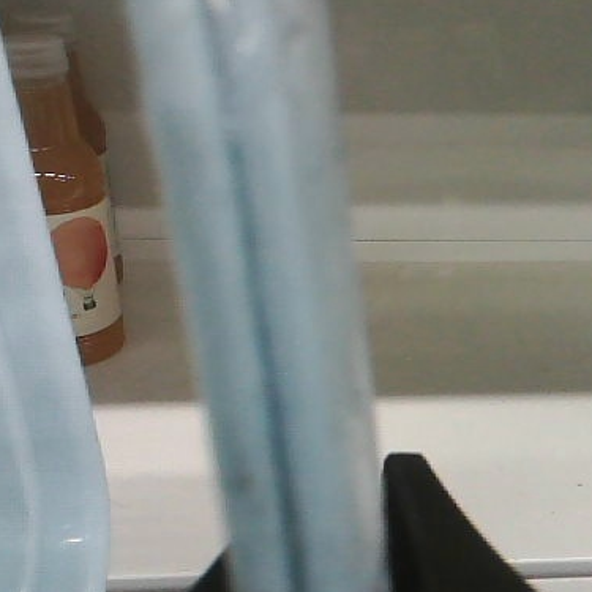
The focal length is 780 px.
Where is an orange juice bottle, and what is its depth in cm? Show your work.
Pixel: (67, 166)
Edge pixels: (35, 34), (113, 354)
Span in pixels = √((113 − 35)² + (354 − 34)²) = 329 px
Physical span ≈ 20.2 cm
Depth = focal length × physical span / span in pixels = 780 × 20.2 / 329 = 47.9 cm
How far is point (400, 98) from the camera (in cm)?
59.8
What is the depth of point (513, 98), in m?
0.603
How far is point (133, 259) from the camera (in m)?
0.630
